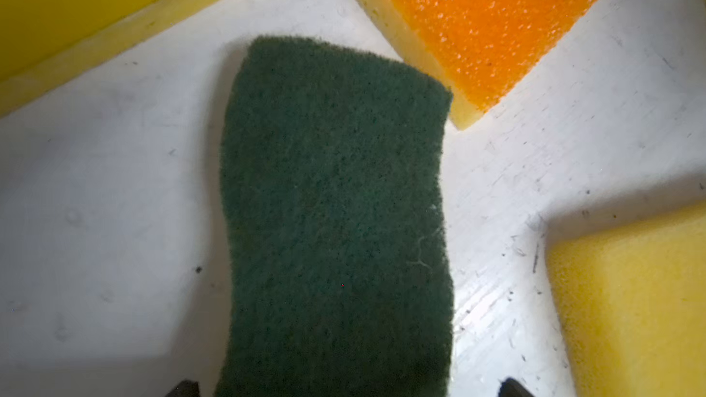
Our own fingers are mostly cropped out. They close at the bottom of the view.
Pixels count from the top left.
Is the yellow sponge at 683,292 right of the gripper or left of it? right
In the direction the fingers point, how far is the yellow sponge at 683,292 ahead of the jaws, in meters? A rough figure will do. 0.03
